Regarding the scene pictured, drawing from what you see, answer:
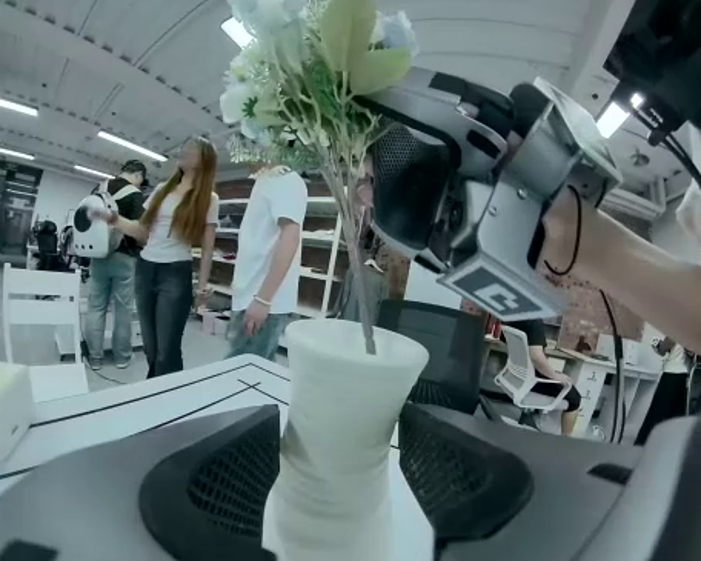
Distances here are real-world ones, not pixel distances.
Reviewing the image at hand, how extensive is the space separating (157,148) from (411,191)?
5.093 m

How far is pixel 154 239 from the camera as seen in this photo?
96.9 cm

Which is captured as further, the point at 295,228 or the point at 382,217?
the point at 295,228

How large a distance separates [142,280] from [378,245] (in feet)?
6.860

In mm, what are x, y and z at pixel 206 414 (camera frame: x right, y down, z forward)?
(-205, 193, 270)

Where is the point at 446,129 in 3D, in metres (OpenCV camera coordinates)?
(0.056, -0.087, 0.116)

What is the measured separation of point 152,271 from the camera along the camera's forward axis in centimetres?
96.1

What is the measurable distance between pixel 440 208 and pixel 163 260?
50.69 inches

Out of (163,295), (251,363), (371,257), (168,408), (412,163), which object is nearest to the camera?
(412,163)

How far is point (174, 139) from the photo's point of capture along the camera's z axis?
2851 mm

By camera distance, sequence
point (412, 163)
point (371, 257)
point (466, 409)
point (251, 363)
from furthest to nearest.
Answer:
point (371, 257), point (466, 409), point (251, 363), point (412, 163)

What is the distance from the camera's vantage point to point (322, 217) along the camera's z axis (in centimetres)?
307.2

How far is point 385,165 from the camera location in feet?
0.483

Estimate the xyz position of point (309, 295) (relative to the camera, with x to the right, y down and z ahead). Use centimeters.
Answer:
(-54.1, 20.5, 304.5)

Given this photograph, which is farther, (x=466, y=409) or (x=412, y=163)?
(x=466, y=409)

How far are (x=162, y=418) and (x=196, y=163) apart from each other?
1.232 meters

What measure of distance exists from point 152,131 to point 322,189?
2.906 meters

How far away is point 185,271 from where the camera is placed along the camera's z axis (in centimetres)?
102.9

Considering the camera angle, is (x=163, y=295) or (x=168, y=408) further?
(x=163, y=295)

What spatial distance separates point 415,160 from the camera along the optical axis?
0.142 metres

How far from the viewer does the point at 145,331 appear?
101.8cm

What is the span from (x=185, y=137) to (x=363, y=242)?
3271mm

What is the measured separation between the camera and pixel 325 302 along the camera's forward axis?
236.0 cm
